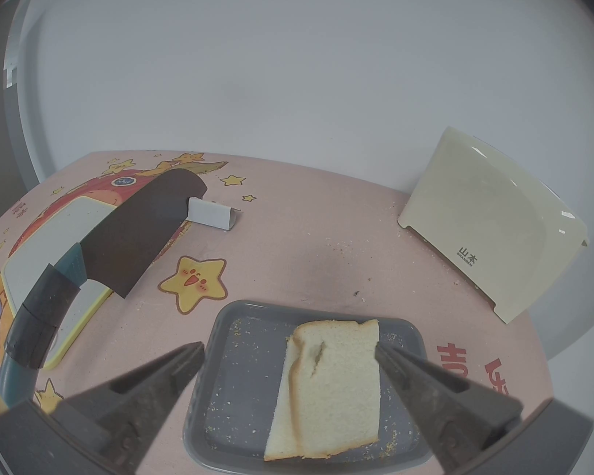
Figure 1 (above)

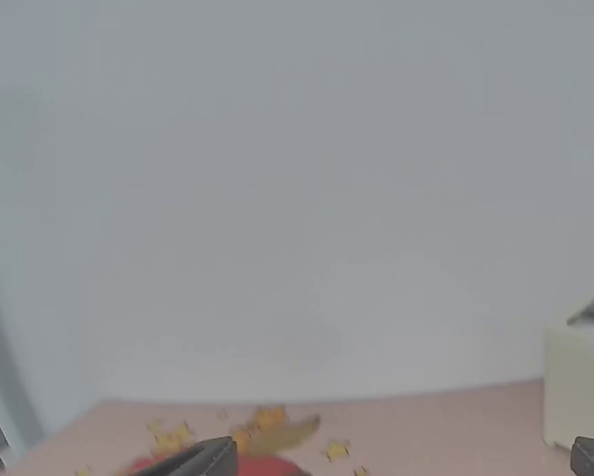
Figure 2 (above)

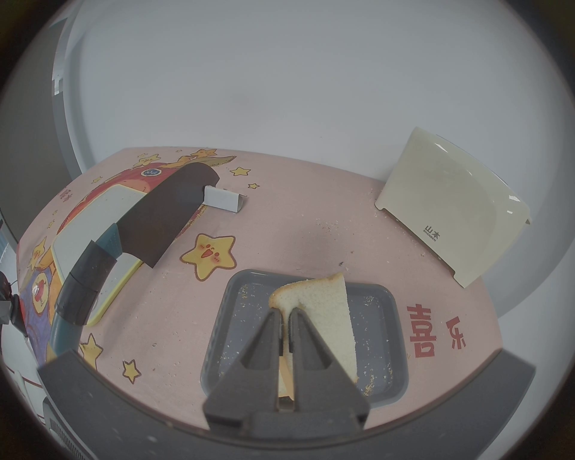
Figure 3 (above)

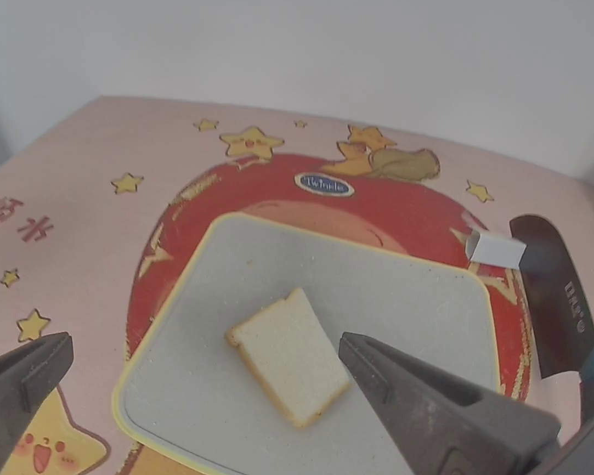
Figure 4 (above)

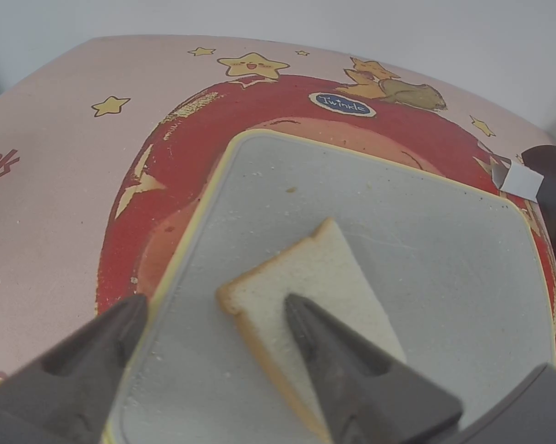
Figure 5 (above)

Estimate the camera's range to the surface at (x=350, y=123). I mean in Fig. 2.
51.3 centimetres
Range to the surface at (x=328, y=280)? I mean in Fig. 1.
17.4 centimetres
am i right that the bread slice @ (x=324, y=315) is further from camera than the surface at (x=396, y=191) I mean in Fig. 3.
No
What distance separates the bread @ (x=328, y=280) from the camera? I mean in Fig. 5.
12.3 centimetres
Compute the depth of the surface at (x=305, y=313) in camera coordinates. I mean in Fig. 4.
20.4 centimetres
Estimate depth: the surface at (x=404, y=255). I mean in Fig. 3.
19.2 centimetres
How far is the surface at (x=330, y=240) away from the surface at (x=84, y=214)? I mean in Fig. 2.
54.4 centimetres
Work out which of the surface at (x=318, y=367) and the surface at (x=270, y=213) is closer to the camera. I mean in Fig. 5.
The surface at (x=318, y=367)
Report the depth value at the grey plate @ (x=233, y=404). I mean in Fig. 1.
8.3 centimetres
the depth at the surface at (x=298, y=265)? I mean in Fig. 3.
16.3 centimetres
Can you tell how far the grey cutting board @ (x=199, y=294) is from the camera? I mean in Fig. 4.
20.7 centimetres
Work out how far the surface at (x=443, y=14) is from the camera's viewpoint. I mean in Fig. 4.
31.5 centimetres
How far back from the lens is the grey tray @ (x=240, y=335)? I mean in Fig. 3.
10.4 centimetres
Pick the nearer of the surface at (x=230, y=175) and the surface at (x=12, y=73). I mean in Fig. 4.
The surface at (x=230, y=175)
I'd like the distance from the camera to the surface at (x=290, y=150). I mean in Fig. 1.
38.5 centimetres
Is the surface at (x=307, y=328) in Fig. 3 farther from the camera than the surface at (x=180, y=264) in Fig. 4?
No
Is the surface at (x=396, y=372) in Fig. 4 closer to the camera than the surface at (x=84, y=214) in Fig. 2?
Yes
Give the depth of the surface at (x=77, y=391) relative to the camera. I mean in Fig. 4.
14.0 centimetres
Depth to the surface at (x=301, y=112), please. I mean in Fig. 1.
33.3 centimetres
